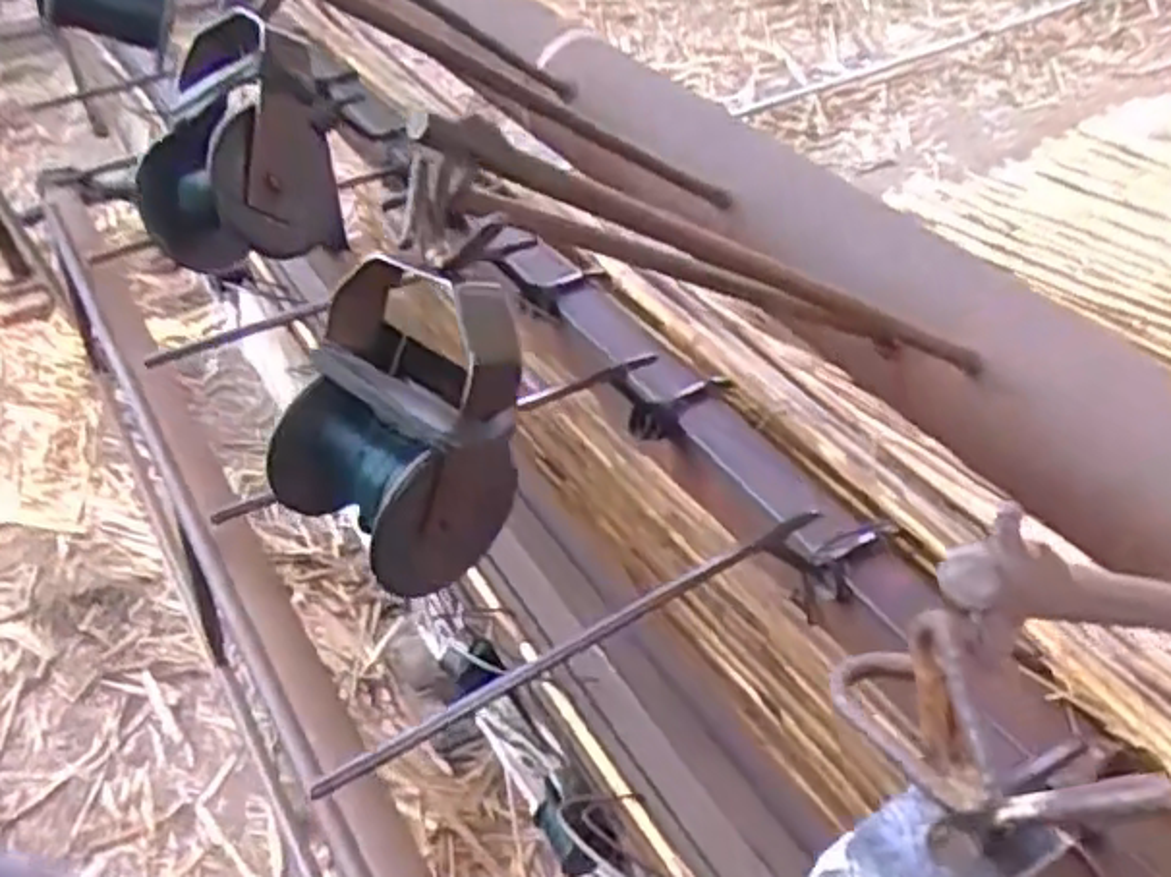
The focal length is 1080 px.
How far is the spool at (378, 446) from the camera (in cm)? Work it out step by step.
Endpoints: (393, 258), (393, 594)
Real size ≈ 8.2 cm
Size in pixels = 594 - 258 = 336 px
Depth = focal length × real size / size in pixels = 1080 × 8.2 / 336 = 26.4 cm
